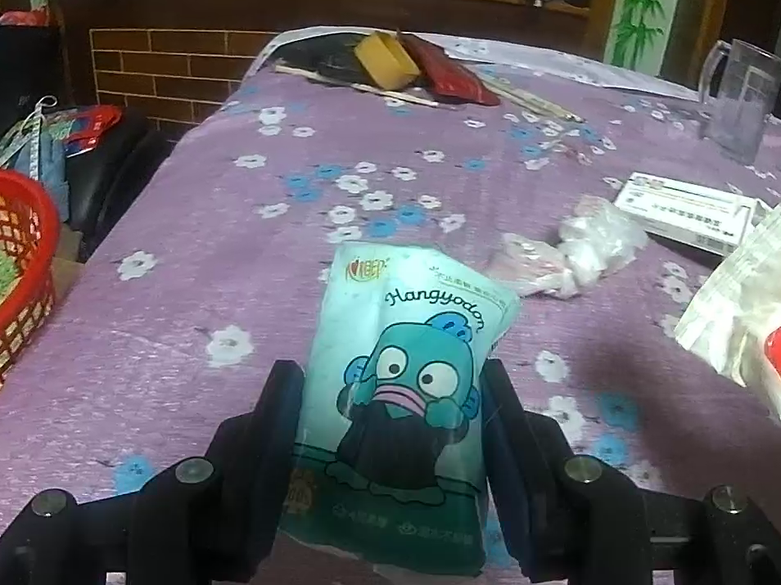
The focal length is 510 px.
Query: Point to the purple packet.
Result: Not in this picture.
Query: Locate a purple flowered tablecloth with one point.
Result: [230, 204]
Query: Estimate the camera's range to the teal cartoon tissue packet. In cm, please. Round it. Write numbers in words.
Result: Ten centimetres.
